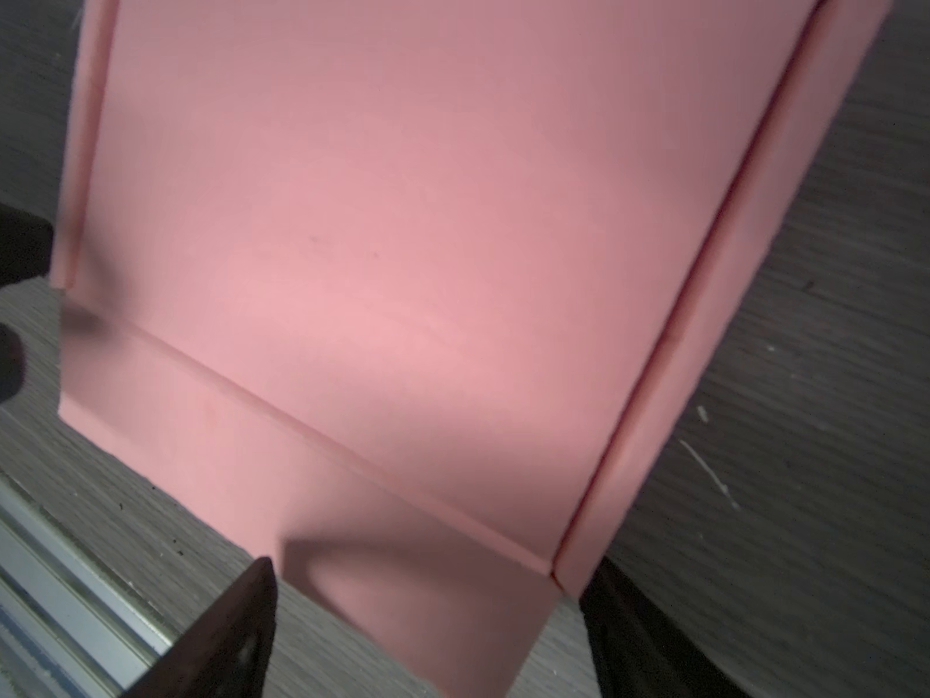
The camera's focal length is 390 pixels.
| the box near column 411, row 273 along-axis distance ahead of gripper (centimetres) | 1.1 |
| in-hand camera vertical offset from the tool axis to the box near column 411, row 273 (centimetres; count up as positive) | 6.7 |
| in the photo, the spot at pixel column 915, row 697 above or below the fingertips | below |
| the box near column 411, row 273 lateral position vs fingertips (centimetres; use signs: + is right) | -0.3 |
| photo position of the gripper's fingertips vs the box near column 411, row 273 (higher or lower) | lower |
